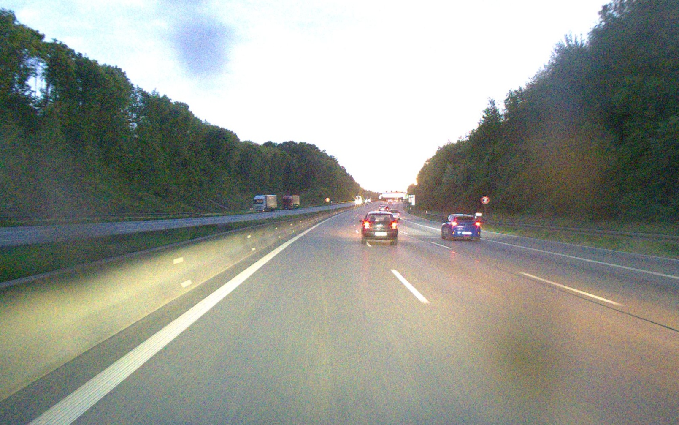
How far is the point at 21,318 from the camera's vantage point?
608cm

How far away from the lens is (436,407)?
215 inches

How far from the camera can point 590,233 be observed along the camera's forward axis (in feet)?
118

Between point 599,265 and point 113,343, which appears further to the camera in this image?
point 599,265

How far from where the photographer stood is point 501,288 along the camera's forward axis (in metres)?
14.0

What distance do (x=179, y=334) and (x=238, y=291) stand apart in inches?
170

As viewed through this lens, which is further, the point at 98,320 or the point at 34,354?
the point at 98,320

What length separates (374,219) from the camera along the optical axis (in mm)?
30384

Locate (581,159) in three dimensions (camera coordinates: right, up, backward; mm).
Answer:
(24942, 5256, -70037)

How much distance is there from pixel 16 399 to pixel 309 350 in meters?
3.10

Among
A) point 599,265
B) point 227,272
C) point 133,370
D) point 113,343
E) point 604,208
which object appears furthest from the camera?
point 604,208

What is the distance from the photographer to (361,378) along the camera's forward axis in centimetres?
631

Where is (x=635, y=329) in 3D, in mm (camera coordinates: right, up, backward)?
(4050, -1522, -9298)

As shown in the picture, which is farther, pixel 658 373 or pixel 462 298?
pixel 462 298

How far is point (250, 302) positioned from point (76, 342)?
178 inches

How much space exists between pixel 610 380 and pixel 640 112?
5113 cm

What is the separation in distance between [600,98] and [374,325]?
67601 mm

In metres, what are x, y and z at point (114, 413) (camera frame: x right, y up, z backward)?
(-1.71, -1.46, -5.20)

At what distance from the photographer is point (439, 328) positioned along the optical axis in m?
9.15

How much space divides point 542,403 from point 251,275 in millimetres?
10868

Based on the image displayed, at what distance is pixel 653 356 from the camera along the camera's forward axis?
294 inches

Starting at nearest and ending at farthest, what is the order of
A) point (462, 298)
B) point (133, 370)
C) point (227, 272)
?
1. point (133, 370)
2. point (462, 298)
3. point (227, 272)

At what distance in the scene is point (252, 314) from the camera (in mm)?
10043
